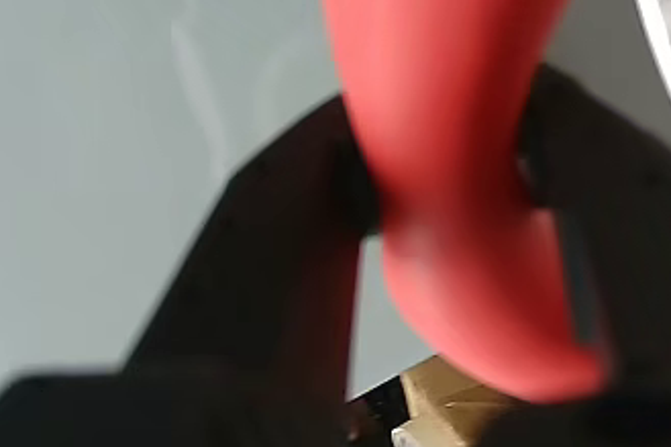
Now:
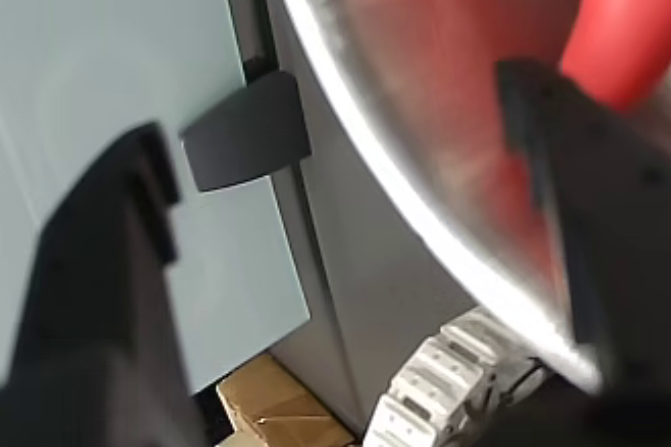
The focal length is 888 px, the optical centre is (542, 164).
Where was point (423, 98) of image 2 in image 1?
out of view
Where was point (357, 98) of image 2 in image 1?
out of view
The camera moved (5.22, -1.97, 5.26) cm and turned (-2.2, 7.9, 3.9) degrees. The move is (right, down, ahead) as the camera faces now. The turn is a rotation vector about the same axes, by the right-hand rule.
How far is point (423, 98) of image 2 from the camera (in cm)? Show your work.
Same point in image 1: out of view, so can't triangulate
Estimated depth ≈ 21.9 cm
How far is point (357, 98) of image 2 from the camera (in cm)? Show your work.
Same point in image 1: out of view, so can't triangulate
Estimated depth ≈ 21.4 cm
